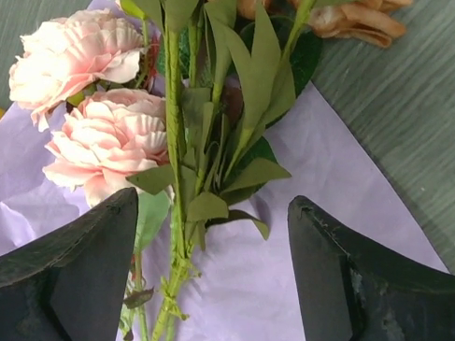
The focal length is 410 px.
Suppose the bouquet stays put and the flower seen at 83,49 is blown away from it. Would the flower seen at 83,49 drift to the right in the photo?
no
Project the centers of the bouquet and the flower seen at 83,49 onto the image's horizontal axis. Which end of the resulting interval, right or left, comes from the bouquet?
right
